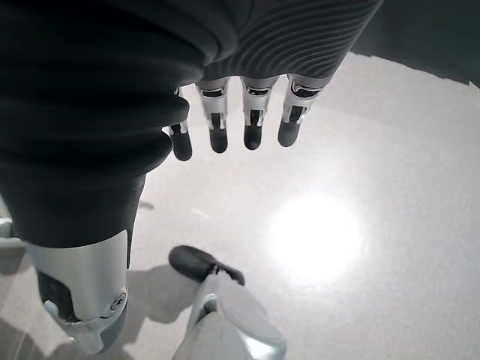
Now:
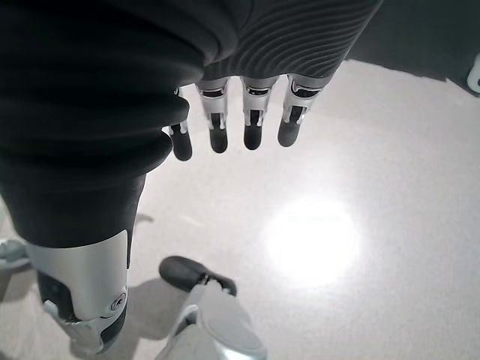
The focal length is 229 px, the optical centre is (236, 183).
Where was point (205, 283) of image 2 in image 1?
[215, 273]
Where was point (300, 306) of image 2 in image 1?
[306, 302]
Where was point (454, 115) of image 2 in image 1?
[476, 120]
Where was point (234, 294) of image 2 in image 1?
[243, 285]
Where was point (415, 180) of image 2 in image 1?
[431, 184]
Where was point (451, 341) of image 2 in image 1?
[454, 346]
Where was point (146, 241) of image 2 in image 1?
[157, 228]
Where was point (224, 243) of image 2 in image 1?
[234, 235]
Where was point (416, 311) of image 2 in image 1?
[422, 314]
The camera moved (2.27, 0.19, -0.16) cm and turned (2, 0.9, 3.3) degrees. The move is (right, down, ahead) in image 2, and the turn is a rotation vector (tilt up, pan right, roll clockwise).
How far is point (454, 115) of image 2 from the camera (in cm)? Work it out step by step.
In image 1: (476, 120)
Lens distortion: small
Corrected for the turn = (476, 120) rotated by (-2, -0.9, -3.3) degrees = (463, 116)
Shift in x = 463 - 454 = 9 px, too small to triangulate
Depth ≈ 61.3 cm
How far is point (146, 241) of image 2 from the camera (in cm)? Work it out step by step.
In image 1: (157, 228)
Lens distortion: small
Corrected for the turn = (157, 228) rotated by (-2, -0.9, -3.3) degrees = (155, 241)
Shift in x = 155 - 146 = 9 px, too small to triangulate
Depth ≈ 55.3 cm
